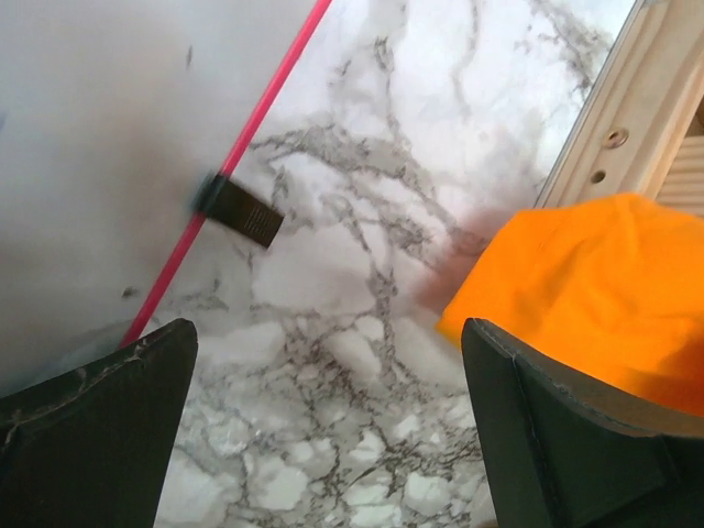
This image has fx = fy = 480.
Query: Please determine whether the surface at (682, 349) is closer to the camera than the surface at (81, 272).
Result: no
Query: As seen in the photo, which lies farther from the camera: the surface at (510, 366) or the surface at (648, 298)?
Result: the surface at (648, 298)
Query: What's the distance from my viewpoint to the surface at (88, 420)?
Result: 0.086 metres
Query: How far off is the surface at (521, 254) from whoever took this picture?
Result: 0.202 metres
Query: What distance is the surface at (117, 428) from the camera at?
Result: 0.097 metres
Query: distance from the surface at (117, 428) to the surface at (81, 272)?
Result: 0.035 metres
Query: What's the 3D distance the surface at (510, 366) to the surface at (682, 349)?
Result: 0.135 metres
